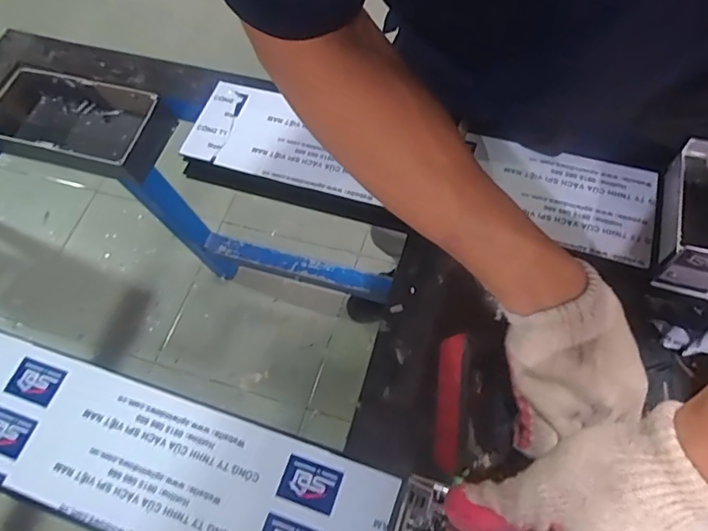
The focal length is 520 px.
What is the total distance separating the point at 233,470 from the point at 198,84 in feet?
1.470

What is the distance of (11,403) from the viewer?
1.526ft

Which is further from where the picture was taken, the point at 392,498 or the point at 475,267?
the point at 392,498

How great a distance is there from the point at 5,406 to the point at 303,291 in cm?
93.4

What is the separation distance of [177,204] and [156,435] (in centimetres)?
77.1

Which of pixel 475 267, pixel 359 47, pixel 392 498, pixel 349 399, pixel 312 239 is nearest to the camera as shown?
pixel 359 47

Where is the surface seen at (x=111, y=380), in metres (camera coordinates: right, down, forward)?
(-0.196, 0.092, 0.460)

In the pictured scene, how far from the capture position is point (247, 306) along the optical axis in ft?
4.641

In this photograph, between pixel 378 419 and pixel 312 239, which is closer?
pixel 378 419

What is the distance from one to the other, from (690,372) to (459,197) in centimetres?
38.8

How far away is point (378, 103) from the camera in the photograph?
322 millimetres

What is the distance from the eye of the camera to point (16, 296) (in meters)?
1.482

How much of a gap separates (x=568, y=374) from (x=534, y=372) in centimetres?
2.3

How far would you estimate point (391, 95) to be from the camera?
1.050 ft

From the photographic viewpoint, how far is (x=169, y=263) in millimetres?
1510

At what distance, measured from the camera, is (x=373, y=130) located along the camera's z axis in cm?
33.5

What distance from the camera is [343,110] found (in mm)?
333

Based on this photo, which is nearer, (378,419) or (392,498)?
(392,498)

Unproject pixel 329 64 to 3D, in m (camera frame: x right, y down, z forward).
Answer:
(-0.014, -0.122, 0.305)

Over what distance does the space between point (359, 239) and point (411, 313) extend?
3.105 feet

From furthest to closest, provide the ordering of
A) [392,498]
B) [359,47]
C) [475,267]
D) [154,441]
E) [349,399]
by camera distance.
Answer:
[349,399], [154,441], [392,498], [475,267], [359,47]

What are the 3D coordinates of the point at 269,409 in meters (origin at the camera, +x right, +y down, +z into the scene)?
(-0.191, 0.332, 1.288)

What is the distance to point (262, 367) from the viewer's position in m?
1.331
